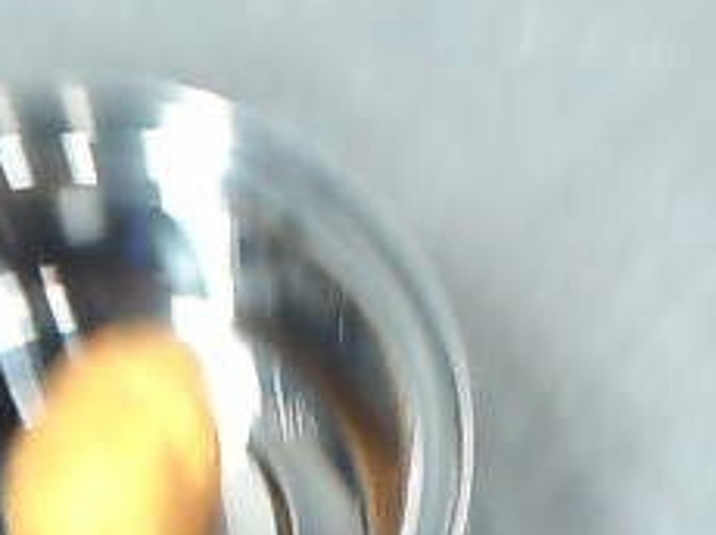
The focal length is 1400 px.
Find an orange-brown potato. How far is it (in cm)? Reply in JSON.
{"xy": [110, 480], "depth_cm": 41.6}
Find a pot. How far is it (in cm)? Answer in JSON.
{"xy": [431, 452], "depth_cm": 39.3}
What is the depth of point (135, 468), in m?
0.419
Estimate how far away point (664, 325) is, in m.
0.581
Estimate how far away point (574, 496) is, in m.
0.537
